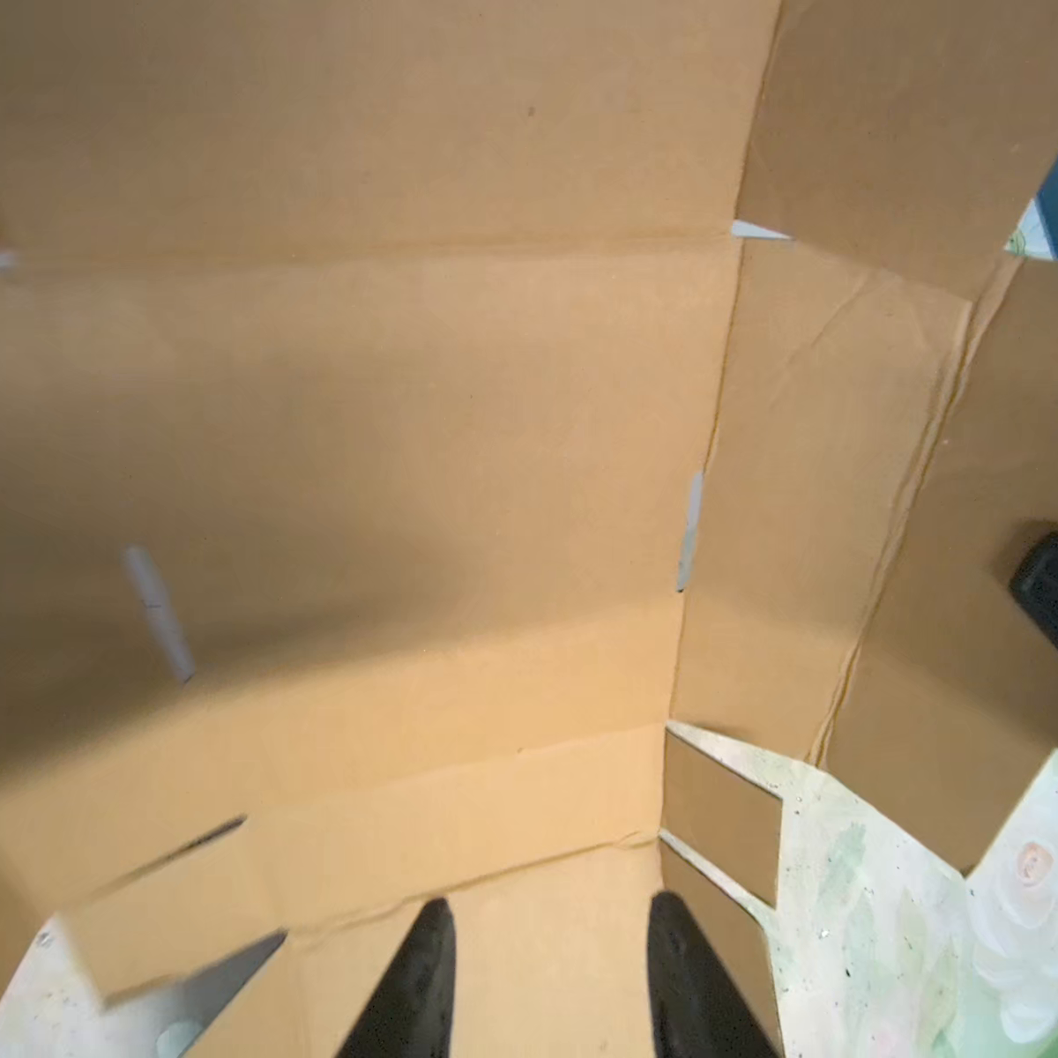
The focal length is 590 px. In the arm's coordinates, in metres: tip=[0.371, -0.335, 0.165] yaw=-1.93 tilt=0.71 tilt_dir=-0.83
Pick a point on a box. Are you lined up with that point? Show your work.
Box: pixel (262, 332)
Going straight down, the gripper lands at: (418, 793)
Offset right in the picture ~ -0.049 m
Offset up in the picture ~ 0.103 m
Picture right, in the arm's axes = (cos(yaw), sin(yaw)) = (cos(-1.93), sin(-1.93)) = (-0.352, -0.936)
Picture up, in the arm's axes = (-sin(yaw), cos(yaw)) = (0.936, -0.352)
Move = offset right * picture right + offset up * picture up = -0.049 * (-0.352, -0.936) + 0.103 * (0.936, -0.352) = (0.114, 0.010) m
Target = tip + move = (0.371, -0.335) + (0.114, 0.010) = (0.485, -0.325) m
Distance to move = sqrt(0.114**2 + 0.010**2) = 0.114 m
Lined up (within 0.02 m)? 0.114 >= 0.02, so no
